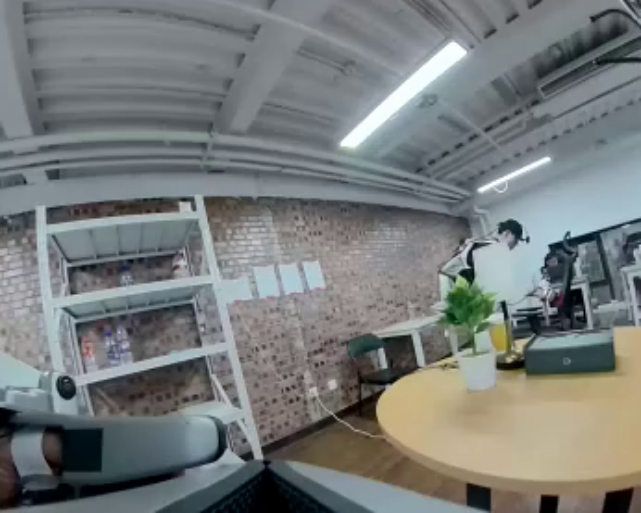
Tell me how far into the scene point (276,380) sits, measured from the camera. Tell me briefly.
Somewhere near 2.46 metres.
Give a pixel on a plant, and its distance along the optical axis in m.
(469,308), 0.77 metres
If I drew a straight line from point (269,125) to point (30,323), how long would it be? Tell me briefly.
2.83 metres or so.
